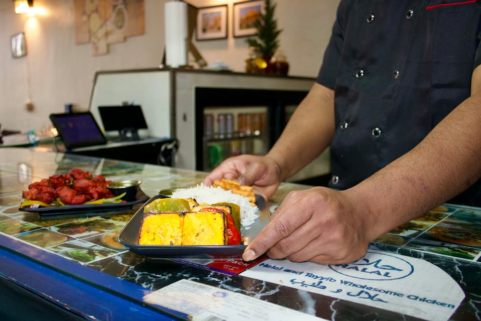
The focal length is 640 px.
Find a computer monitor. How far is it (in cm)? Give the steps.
Location: (78, 129)
Endpoints: (50, 119), (106, 140)
Apparent size = √((106 - 50)² + (140 - 119)²) = 60 px
Real size ≈ 29.4 cm
Depth = focal length × real size / apparent size = 640 × 29.4 / 60 = 313.6 cm
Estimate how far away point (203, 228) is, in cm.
146.9
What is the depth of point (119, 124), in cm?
342.0
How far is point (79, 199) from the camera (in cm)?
175.1
